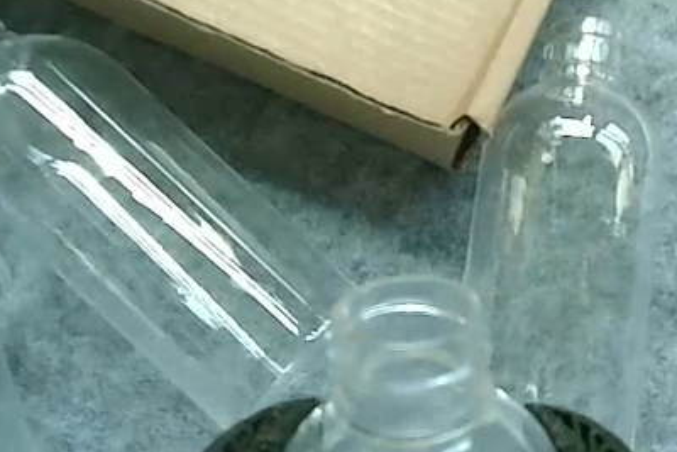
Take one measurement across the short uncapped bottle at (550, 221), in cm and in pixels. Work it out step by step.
Physical size ≈ 4.6 cm
Endpoints: (472, 213), (650, 232)
Size in pixels = sqrt((650 - 472)^2 + (232 - 213)^2) = 179 px
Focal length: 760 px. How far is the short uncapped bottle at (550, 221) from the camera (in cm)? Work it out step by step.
Depth = focal length * physical size / size in pixels = 760 * 4.6 / 179 = 19.5 cm
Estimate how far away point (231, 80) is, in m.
0.193
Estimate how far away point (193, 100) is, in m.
0.191
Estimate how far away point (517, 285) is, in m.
0.193
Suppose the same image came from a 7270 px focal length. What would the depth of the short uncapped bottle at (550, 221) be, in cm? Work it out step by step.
Depth = focal length * physical size / size in pixels = 7270 * 4.6 / 179 = 186.8 cm
